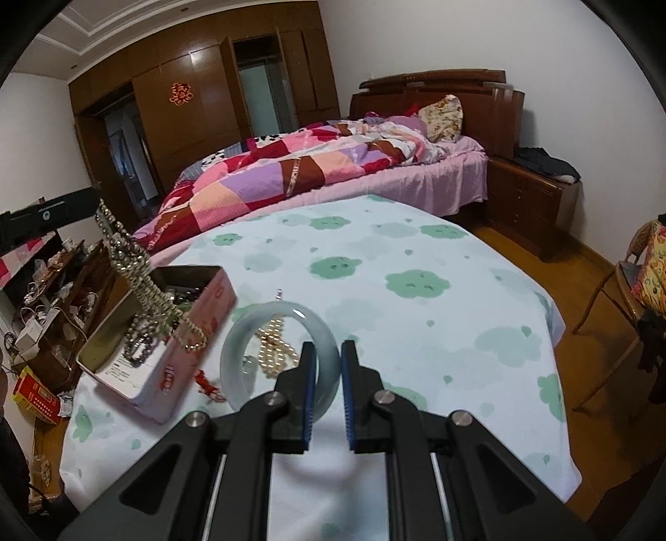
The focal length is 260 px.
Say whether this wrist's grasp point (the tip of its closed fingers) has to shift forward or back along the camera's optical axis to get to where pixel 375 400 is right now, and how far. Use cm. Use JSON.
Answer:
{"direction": "back", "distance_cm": 5.3}

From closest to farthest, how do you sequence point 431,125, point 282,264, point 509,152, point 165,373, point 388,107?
1. point 165,373
2. point 282,264
3. point 509,152
4. point 431,125
5. point 388,107

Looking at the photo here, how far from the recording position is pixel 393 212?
1.321 feet

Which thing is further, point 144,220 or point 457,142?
point 144,220

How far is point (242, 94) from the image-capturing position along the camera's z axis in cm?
228.8

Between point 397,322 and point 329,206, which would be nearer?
point 397,322

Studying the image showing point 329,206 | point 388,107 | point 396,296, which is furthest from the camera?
point 388,107

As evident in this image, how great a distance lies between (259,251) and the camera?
394 mm

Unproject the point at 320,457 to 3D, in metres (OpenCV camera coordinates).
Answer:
(-0.003, 0.123, 0.151)

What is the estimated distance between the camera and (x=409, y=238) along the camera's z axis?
0.341 m

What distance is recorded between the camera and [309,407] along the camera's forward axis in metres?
0.078

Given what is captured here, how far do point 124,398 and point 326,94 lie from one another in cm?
384.1

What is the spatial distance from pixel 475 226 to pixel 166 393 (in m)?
1.716

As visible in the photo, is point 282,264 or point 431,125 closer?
point 282,264

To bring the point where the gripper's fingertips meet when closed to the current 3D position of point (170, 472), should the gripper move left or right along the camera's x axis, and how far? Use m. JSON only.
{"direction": "left", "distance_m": 0.045}

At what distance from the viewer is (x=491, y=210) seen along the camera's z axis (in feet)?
4.262

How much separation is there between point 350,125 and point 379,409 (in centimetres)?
181.9

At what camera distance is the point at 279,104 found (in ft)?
10.014

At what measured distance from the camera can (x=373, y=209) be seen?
42.4 cm

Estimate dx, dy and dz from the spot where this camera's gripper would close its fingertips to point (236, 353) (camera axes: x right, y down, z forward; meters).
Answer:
(-0.049, 0.001, -0.001)

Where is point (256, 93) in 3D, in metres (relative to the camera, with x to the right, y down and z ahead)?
(-1.076, -2.962, 3.042)

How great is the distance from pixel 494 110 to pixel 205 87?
3107 millimetres

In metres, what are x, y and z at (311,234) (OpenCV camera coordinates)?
(-0.021, -0.079, 0.402)

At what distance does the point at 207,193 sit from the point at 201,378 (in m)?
0.926

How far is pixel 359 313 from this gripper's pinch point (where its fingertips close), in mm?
135

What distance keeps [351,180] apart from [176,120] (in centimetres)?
280.1

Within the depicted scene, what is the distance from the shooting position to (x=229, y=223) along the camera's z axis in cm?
90.9
